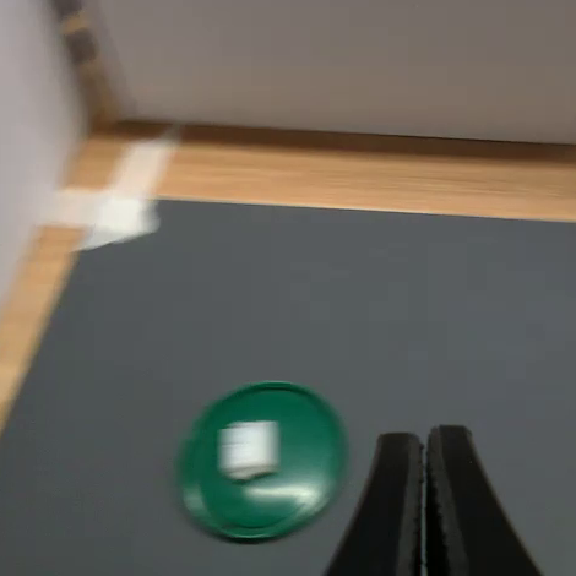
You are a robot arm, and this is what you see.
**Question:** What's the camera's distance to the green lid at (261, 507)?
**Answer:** The camera is 0.389 meters from the green lid at (261, 507).

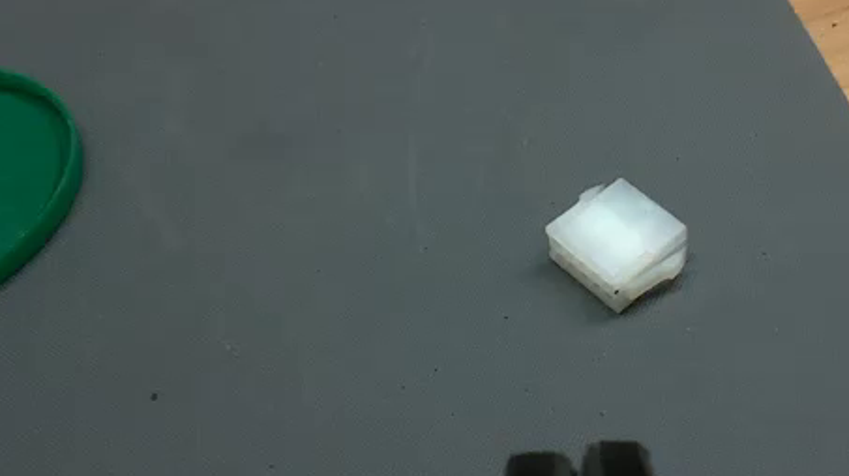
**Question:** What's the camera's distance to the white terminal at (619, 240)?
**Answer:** The camera is 0.264 meters from the white terminal at (619, 240).

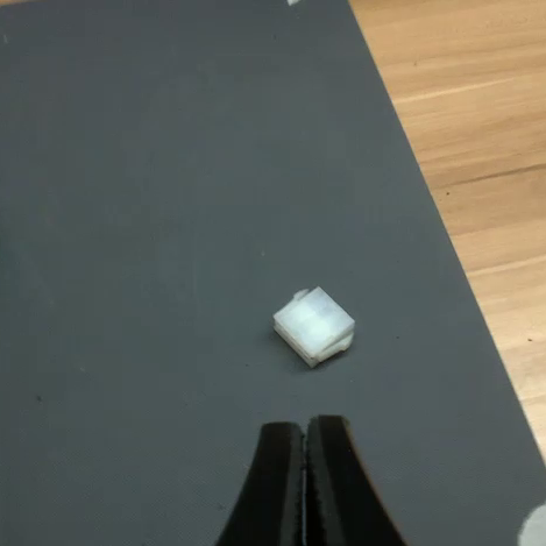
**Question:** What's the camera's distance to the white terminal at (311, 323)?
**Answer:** The camera is 0.283 meters from the white terminal at (311, 323).

